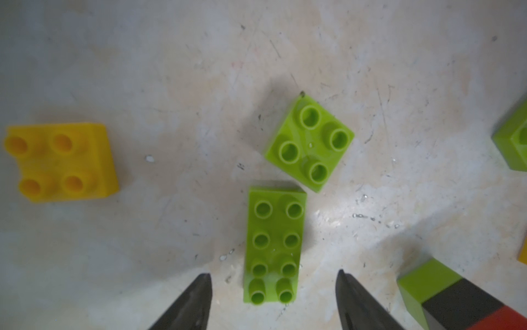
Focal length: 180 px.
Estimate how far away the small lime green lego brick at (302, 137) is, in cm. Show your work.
True size ≈ 3.0 cm
Opposite edges: (282, 124), (339, 161)
Apparent size = √((339 − 282)² + (161 − 124)²) = 68 px
Depth = focal length × true size ÷ apparent size = 180 × 3.0 ÷ 68 = 7.9 cm
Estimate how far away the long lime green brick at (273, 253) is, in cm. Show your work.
True size ≈ 6.0 cm
Opposite edges: (271, 301), (278, 189)
Apparent size = √((278 − 271)² + (301 − 189)²) = 112 px
Depth = focal length × true size ÷ apparent size = 180 × 6.0 ÷ 112 = 9.6 cm
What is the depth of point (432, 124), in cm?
10.7
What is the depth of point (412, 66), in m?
0.098
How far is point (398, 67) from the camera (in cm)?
9.7
